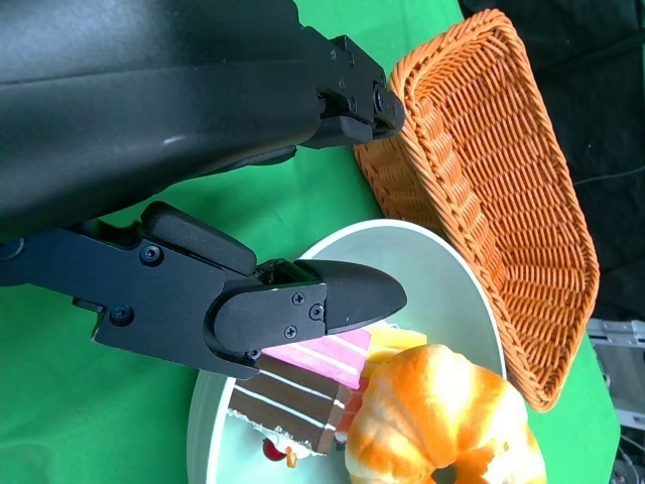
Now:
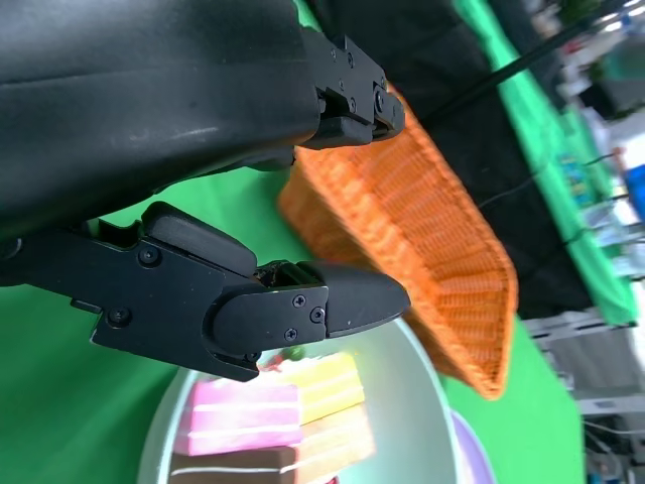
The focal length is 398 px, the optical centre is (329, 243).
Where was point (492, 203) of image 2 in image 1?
[586, 183]
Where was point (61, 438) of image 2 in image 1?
[89, 356]
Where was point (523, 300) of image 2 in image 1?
hidden
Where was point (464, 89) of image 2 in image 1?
[594, 43]
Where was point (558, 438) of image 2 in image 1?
[592, 451]
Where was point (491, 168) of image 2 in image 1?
[597, 145]
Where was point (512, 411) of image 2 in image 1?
[550, 415]
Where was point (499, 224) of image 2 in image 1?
[587, 210]
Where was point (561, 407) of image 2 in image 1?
[603, 421]
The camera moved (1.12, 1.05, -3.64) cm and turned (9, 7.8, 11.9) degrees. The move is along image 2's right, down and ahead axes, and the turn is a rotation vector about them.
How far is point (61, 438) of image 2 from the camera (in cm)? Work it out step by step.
Same point in image 1: (89, 356)
Lens distortion: small
With the camera's turn undone = (89, 356) rotated by (-9, -7.8, -11.9) degrees = (28, 506)
Shift in y = 506 - 438 = 68 px
Pixels from centre = 506 - 243 = 263 px
Depth = (focal length × move down - pixels from centre × move ahead) / shift = (398 × 1.05 - 263 × (-3.64)) / 68 = (417.9 - (-957.32)) / 68 = 1375.22 / 68 = 20.2 cm
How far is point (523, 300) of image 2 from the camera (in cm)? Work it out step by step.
Same point in image 1: hidden, so can't triangulate
Estimated depth ≈ 98.1 cm
